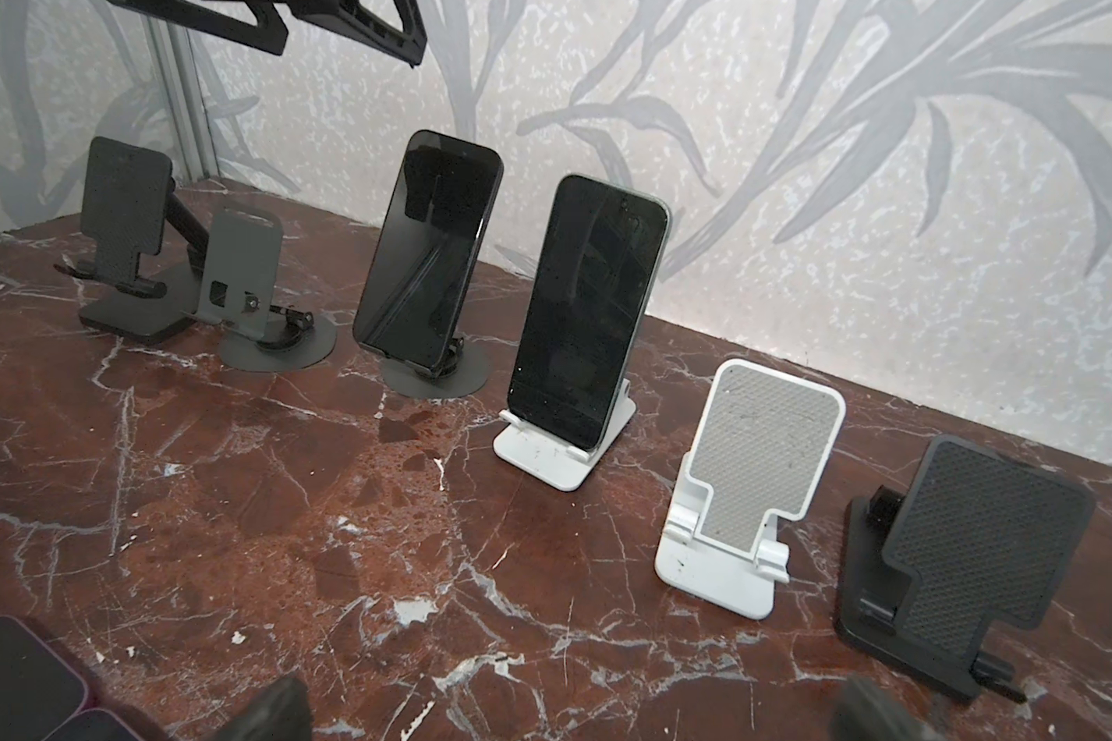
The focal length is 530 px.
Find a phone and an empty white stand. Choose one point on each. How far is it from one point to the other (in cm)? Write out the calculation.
Phone: pixel (427, 246), depth ~ 36.3 cm
Empty white stand: pixel (744, 497), depth ~ 28.7 cm
Gap in the image plane ~ 24.3 cm
Depth gap = 36.3 - 28.7 = 7.6 cm
Distance = sqrt(gap in the image plane**2 + depth gap**2) = sqrt(24.3**2 + 7.6**2) = 25.5 cm
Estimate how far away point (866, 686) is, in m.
0.088
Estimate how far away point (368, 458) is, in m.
0.341
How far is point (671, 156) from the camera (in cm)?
50.6
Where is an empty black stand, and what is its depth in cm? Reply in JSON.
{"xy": [971, 552], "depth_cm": 25.4}
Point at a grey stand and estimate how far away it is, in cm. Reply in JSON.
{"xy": [249, 286], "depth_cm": 36.8}
